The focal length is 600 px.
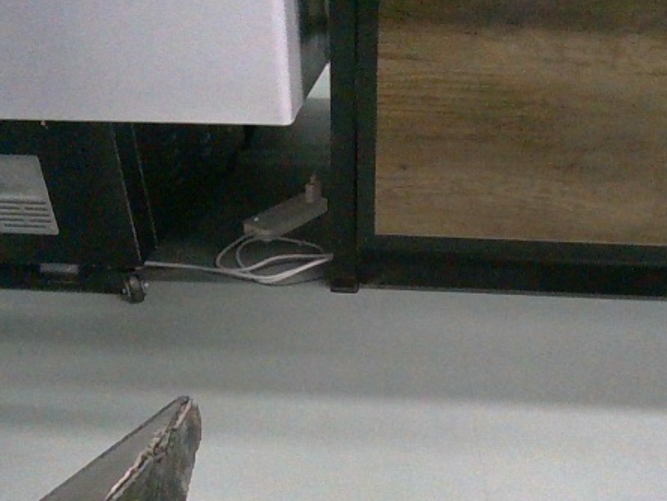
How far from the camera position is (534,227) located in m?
1.024

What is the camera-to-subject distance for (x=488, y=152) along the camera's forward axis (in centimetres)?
97.4

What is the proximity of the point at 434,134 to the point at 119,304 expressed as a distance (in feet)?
2.109

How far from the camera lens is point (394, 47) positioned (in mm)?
921

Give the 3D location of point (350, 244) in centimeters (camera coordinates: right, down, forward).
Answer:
(3.2, -1.0, 108.0)

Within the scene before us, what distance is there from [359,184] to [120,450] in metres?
0.960

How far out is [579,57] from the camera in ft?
2.925

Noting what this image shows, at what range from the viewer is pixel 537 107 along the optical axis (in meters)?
0.932

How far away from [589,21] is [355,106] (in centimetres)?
36.9

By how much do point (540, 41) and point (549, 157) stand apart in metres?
0.181

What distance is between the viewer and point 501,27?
0.888 meters

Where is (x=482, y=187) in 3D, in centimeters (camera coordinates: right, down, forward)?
(25.2, -10.6, 100.2)

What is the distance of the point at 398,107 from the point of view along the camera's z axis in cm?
96.0

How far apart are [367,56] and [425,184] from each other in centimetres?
22.4

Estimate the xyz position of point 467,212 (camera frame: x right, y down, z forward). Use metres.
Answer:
(0.232, -0.064, 1.026)

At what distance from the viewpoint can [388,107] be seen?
96.2cm

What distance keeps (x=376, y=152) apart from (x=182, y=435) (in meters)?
0.931

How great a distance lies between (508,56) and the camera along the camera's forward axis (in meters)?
0.904
